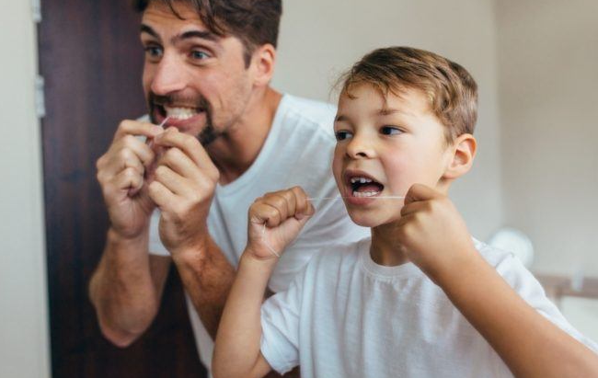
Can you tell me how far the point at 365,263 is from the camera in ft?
2.70

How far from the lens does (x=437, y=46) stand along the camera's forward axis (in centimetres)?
211

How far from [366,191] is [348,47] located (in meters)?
1.25

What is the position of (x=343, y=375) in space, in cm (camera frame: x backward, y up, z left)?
(-81, -22, -5)

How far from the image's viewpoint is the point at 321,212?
1081 mm

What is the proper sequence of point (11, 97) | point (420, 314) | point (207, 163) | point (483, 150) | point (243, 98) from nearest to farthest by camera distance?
1. point (420, 314)
2. point (207, 163)
3. point (243, 98)
4. point (11, 97)
5. point (483, 150)

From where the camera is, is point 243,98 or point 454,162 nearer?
point 454,162

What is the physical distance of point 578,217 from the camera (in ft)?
7.94

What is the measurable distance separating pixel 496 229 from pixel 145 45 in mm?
1695

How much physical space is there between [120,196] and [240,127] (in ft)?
0.80

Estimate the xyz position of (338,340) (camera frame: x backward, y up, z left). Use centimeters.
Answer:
(-82, -18, -5)

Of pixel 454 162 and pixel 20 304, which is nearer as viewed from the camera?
pixel 454 162

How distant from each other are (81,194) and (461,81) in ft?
3.27

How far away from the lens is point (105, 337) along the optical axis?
1.57 metres

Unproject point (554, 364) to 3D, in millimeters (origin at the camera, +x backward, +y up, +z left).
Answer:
(-596, -154, -223)

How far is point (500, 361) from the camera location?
0.68 m

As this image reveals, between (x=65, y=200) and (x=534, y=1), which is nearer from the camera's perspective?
(x=65, y=200)

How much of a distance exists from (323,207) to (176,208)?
239 mm

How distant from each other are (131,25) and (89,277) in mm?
582

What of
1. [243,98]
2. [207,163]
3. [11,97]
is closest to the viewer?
[207,163]

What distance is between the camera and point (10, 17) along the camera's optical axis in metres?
1.38

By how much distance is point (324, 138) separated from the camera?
1.13 meters

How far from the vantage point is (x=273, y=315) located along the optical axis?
0.85 m
